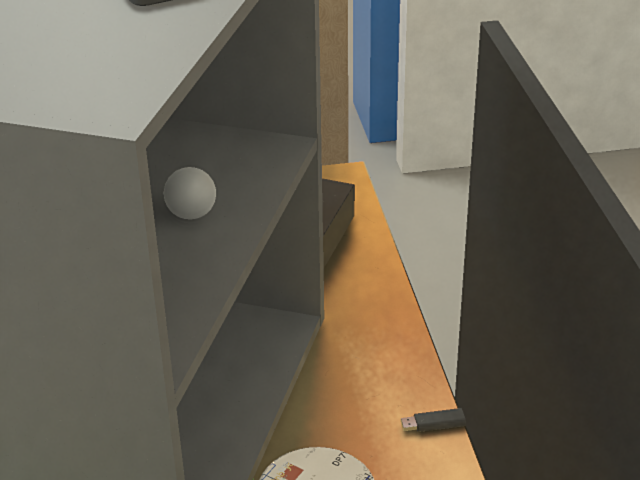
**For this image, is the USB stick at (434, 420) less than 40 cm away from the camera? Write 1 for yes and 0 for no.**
0

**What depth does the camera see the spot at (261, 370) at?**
From the viewpoint of this photo, the spot at (261, 370) is 107.7 cm away.

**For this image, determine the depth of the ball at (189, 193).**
In this image, the depth of the ball at (189, 193) is roughly 90.0 cm.

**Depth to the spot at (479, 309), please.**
Looking through the camera, the spot at (479, 309) is about 145.9 cm away.

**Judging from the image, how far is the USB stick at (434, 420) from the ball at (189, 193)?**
Straight-line distance, the USB stick at (434, 420) to the ball at (189, 193): 30.0 cm.

